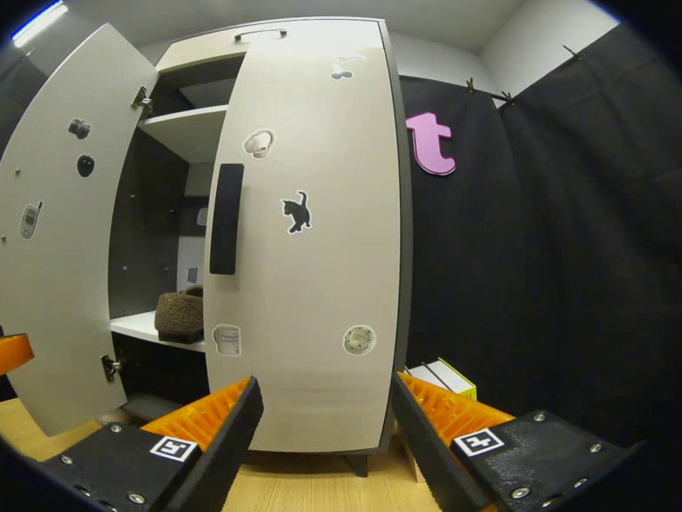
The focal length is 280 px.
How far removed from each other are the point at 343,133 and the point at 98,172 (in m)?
0.440

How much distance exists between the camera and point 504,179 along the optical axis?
38.49 inches

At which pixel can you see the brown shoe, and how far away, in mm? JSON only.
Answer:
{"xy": [179, 315], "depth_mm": 355}

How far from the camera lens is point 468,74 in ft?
3.822

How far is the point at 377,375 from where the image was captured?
0.331 m

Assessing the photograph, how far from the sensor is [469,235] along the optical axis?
0.954 metres

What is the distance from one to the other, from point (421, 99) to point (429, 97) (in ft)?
0.156

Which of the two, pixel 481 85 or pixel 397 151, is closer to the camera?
pixel 397 151

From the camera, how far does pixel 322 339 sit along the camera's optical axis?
32.9cm

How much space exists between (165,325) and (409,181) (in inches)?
16.73

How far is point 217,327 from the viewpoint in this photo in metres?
0.321

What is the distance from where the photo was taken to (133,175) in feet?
1.478

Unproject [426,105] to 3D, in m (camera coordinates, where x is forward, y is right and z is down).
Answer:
(1.016, 0.398, -0.755)

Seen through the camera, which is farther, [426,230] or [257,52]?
[426,230]

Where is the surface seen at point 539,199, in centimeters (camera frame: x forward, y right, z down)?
(88.5, 81.8, -25.1)

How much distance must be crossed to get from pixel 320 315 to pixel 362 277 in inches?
2.89

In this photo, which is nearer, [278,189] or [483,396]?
[278,189]

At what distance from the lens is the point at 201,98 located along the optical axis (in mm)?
591
